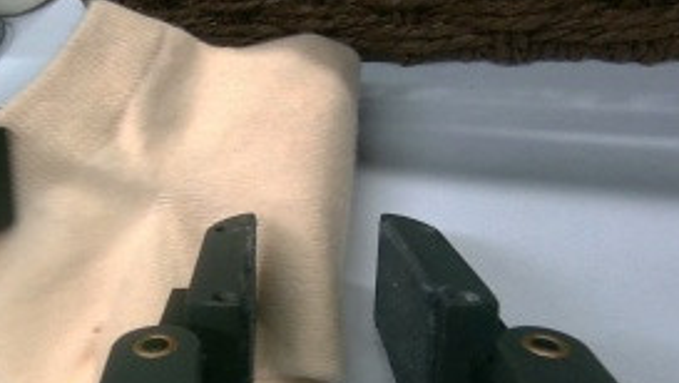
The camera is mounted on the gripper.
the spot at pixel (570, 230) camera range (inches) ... 4.7
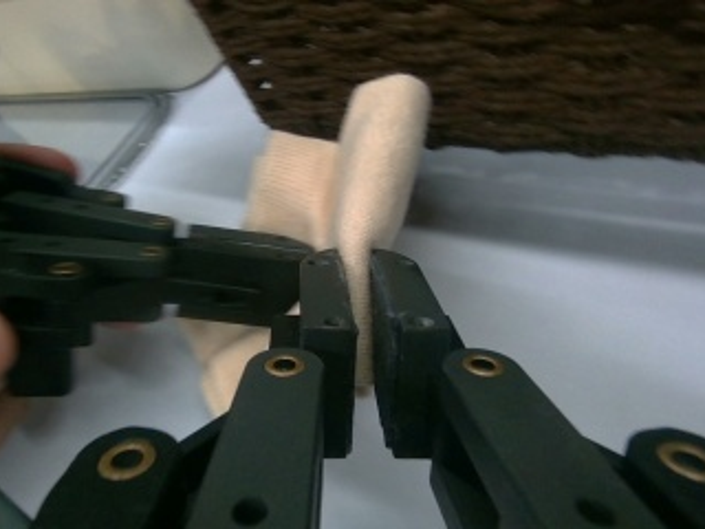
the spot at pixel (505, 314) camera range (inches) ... 5.6
